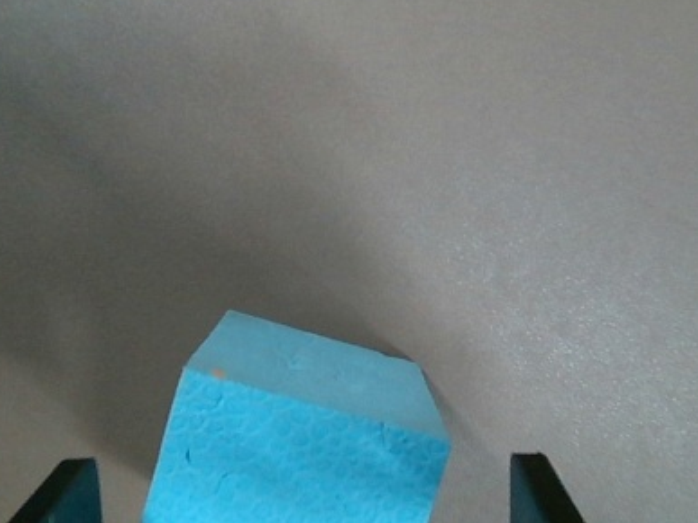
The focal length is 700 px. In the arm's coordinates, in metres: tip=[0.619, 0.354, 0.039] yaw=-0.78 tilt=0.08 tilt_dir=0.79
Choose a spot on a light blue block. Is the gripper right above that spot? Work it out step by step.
Light blue block: pixel (305, 449)
Where the gripper would land: (306, 464)
Error right in the picture ≈ 0.001 m
Error up in the picture ≈ 0.009 m
Picture right, in the arm's axes = (cos(yaw), sin(yaw)) = (cos(-0.78), sin(-0.78)) = (0.711, -0.703)
Picture up, in the arm's axes = (-sin(yaw), cos(yaw)) = (0.703, 0.711)
Move = error right × picture right + error up × picture up = 0.001 × (0.711, -0.703) + 0.009 × (0.703, 0.711) = (0.007, 0.006) m
Target = tip + move = (0.619, 0.354) + (0.007, 0.006) = (0.626, 0.360) m
Length of the move = √(0.007² + 0.006²) = 0.009 m
Lined up (within 0.02 m)? 0.009 < 0.02, so yes
